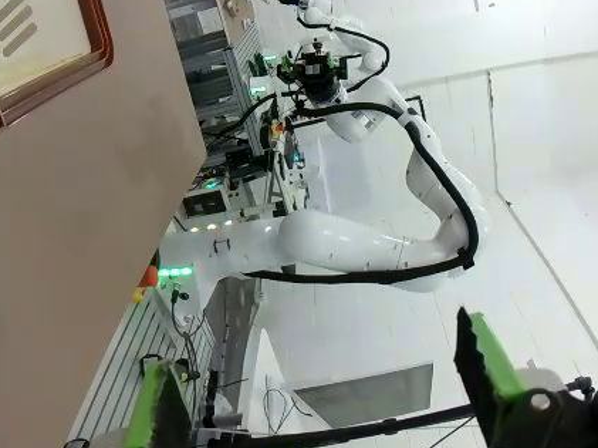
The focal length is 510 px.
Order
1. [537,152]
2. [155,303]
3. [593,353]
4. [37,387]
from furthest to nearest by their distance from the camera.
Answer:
1. [537,152]
2. [593,353]
3. [155,303]
4. [37,387]

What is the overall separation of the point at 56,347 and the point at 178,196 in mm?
494

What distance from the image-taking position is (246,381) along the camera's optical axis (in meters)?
1.31

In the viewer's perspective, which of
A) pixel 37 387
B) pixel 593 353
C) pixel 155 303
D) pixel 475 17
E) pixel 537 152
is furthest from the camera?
pixel 537 152

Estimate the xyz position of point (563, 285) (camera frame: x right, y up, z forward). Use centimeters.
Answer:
(176.5, -41.3, 310.6)

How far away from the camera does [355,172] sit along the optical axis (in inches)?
147.05

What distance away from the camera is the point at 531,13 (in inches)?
130.69

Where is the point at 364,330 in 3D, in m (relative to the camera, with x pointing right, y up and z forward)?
(0.434, -0.707, 3.331)

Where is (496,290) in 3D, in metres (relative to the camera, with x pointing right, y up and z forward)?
(1.334, -0.453, 3.273)

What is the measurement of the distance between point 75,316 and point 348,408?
94.9 cm

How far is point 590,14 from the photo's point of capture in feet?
10.74

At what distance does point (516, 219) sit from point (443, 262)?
3.13 m

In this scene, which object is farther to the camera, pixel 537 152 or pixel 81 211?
pixel 537 152

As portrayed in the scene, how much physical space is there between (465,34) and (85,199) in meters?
3.48

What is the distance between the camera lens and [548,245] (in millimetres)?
3436

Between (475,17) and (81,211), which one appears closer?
(81,211)

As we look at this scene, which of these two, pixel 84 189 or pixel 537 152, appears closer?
pixel 84 189

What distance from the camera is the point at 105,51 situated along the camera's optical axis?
0.29 metres

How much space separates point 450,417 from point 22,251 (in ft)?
2.53

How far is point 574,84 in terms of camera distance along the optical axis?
11.714 ft

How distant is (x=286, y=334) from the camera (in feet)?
11.49

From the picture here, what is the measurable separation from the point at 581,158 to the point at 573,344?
1.87m

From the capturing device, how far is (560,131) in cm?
377.9
